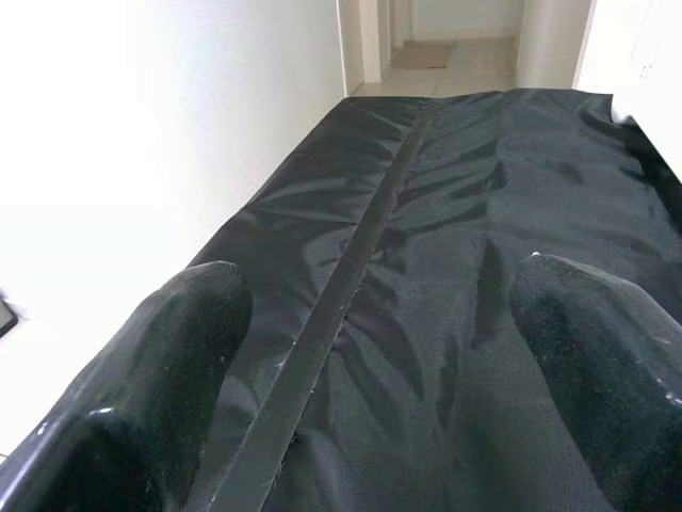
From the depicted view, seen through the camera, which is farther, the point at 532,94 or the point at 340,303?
the point at 532,94

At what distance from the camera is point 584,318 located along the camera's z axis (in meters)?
0.073

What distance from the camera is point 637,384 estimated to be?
62 mm

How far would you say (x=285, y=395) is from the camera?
0.207m

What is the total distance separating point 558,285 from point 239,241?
0.874 ft

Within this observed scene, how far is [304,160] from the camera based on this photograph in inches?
16.61

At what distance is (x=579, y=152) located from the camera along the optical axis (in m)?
0.365

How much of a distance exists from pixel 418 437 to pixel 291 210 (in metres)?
0.214

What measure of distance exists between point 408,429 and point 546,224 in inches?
7.07

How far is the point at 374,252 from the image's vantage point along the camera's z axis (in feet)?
0.961

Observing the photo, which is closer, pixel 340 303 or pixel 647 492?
pixel 647 492

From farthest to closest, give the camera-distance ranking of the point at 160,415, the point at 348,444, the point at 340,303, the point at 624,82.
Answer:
the point at 624,82 > the point at 340,303 > the point at 348,444 > the point at 160,415

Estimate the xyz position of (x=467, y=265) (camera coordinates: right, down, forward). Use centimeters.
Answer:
(7.8, 0.6, 26.9)

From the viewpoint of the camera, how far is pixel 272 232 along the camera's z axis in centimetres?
32.7

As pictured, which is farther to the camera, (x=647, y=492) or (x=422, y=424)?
(x=422, y=424)

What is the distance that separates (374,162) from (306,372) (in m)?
0.243

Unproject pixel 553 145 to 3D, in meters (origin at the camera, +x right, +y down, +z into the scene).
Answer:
(0.187, -0.098, 0.377)

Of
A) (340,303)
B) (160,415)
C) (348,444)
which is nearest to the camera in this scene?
(160,415)

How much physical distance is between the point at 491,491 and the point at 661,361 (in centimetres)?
13.0

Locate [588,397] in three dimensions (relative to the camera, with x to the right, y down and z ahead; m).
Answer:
(0.043, 0.025, 0.074)

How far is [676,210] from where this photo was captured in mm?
295

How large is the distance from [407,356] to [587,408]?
0.147m

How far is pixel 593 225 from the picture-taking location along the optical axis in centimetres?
28.7
